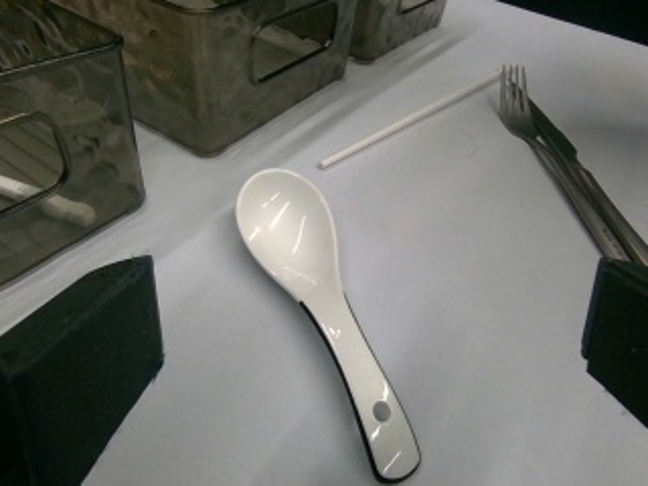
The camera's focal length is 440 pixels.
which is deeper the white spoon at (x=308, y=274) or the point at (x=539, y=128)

the point at (x=539, y=128)

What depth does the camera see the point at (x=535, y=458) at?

roughly 15.2 cm

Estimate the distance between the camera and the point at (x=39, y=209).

roughly 16.8 cm

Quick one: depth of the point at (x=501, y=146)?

roughly 29.1 cm

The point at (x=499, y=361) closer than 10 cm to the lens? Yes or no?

no

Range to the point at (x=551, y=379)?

roughly 17.5 cm

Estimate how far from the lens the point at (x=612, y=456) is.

roughly 15.6 cm

